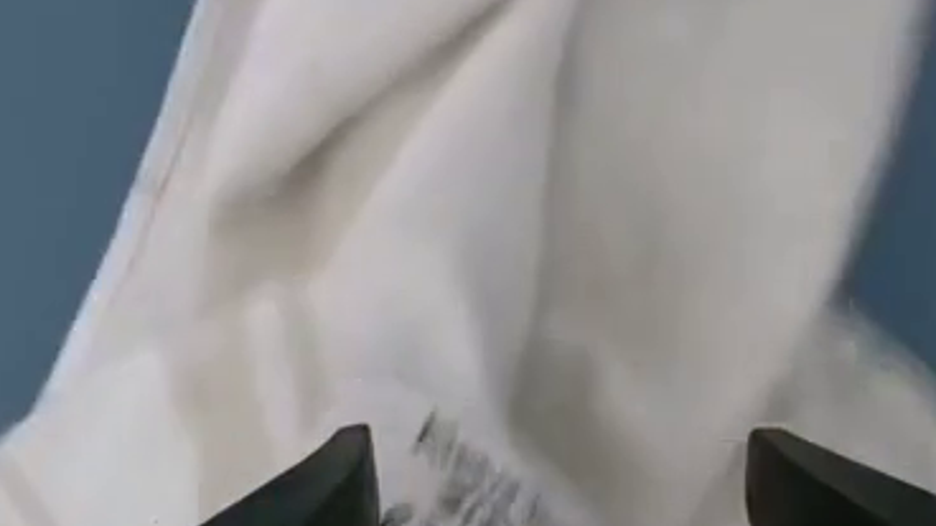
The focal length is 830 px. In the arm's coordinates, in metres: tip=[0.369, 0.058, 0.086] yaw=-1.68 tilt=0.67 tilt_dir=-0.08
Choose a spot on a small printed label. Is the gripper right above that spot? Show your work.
Small printed label: pixel (497, 519)
Going straight down, the gripper lands at: (554, 509)
Gap right in the image ≈ -0.010 m
Gap up in the image ≈ -0.002 m
Image right, in the arm's axes = (cos(yaw), sin(yaw)) = (cos(-1.68), sin(-1.68)) = (-0.109, -0.994)
Image up, in the arm's axes = (-sin(yaw), cos(yaw)) = (0.994, -0.109)
Move = gap right × image right + gap up × image up = -0.010 × (-0.109, -0.994) + (-0.002) × (0.994, -0.109) = (-0.001, 0.010) m
Goal = tip + move = (0.369, 0.058) + (-0.001, 0.010) = (0.368, 0.068) m
Length of the move = √((-0.001)² + 0.010²) = 0.010 m
Lined up (within 0.02 m)? 0.010 < 0.02, so yes
